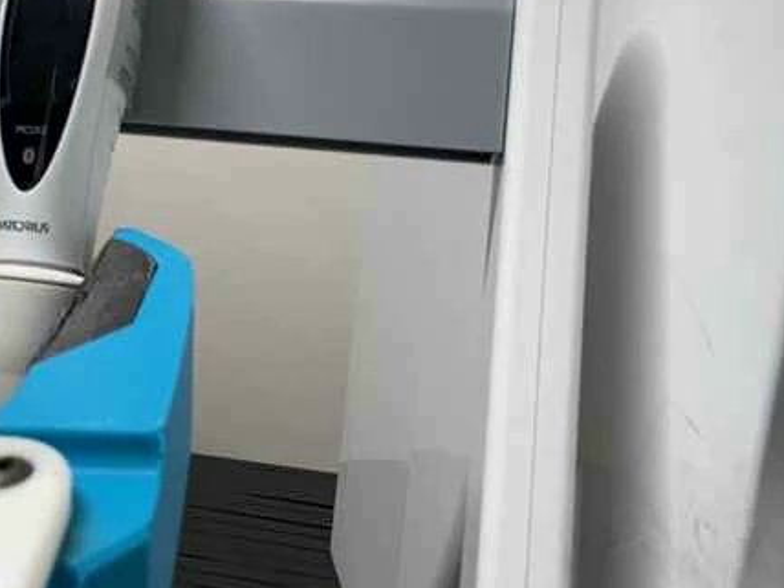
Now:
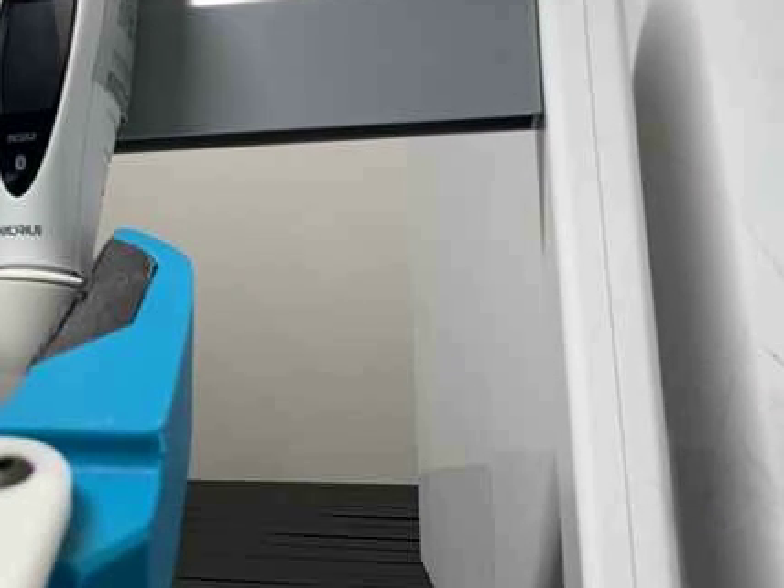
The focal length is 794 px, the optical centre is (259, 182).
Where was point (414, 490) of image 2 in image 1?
[334, 478]
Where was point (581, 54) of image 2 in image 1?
[548, 100]
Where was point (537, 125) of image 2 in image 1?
[496, 162]
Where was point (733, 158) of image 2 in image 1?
[679, 223]
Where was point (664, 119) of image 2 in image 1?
[619, 172]
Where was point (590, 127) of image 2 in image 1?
[546, 174]
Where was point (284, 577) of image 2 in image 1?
[196, 551]
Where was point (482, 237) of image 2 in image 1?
[432, 251]
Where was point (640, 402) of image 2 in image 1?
[553, 451]
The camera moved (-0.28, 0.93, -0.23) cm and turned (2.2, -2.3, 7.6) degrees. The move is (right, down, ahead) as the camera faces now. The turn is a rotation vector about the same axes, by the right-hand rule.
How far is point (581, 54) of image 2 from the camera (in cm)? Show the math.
In image 1: (548, 100)
Lens distortion: small
Corrected for the turn = (548, 100) rotated by (-2.2, 2.3, -7.6) degrees = (572, 90)
Disparity in y = 90 - 54 = 36 px
Pixels from centre = 90 - 182 = -92 px
Depth = (focal length · move down - pixels from centre · move ahead) / disparity = (794 · 0.93 - (-92) · (-0.23)) / 36 = (738.42 - 21.16) / 36 = 717.26 / 36 = 19.9 cm
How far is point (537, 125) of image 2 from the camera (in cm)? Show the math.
In image 1: (496, 162)
Lens distortion: small
Corrected for the turn = (496, 162) rotated by (-2.2, 2.3, -7.6) degrees = (528, 159)
Disparity in y = 159 - 125 = 34 px
Pixels from centre = 159 - 182 = -23 px
Depth = (focal length · move down - pixels from centre · move ahead) / disparity = (794 · 0.93 - (-23) · (-0.23)) / 34 = (738.42 - 5.29) / 34 = 733.13 / 34 = 21.6 cm
